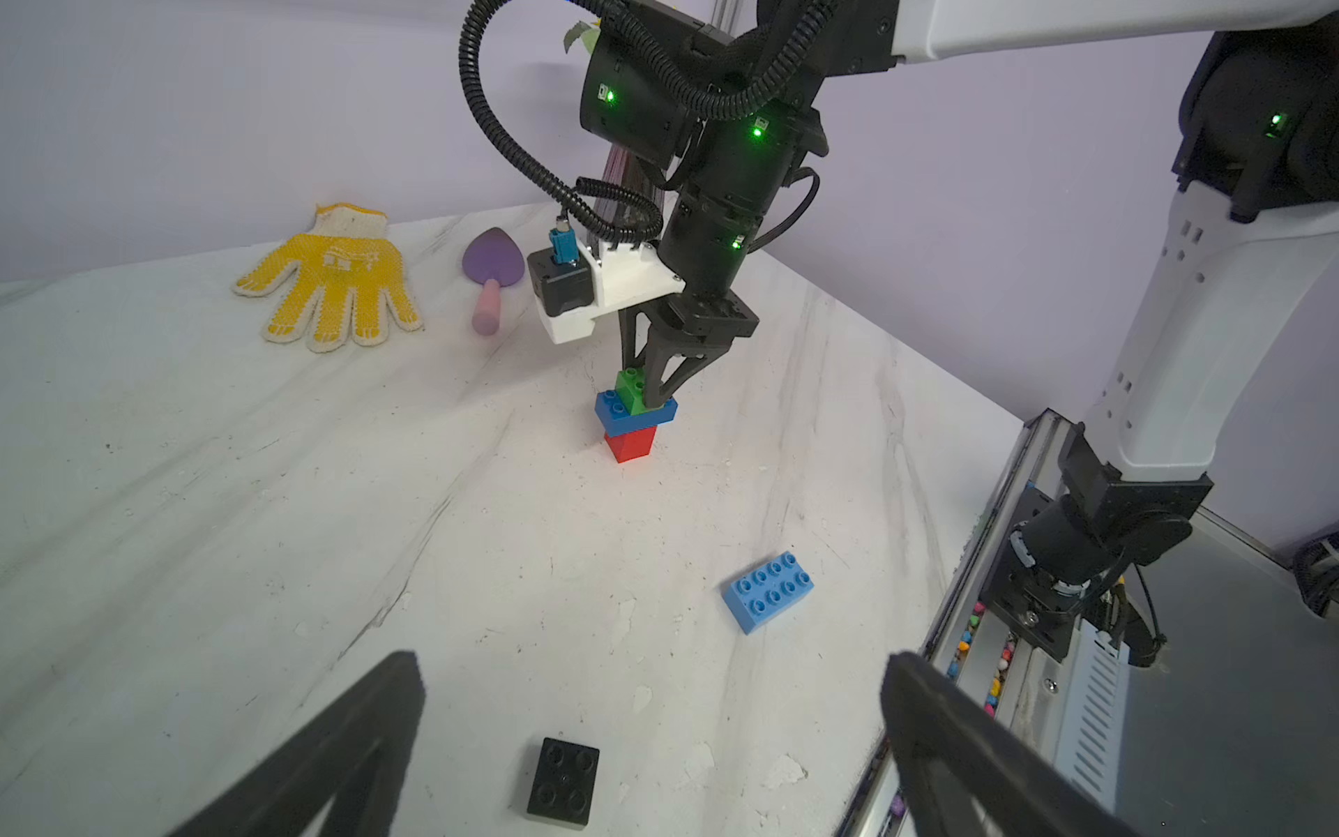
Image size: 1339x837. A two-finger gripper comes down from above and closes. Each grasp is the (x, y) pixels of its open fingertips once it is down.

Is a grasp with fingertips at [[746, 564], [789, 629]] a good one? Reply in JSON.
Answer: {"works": true}

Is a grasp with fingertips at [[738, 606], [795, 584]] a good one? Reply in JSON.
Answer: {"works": false, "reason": "too_narrow"}

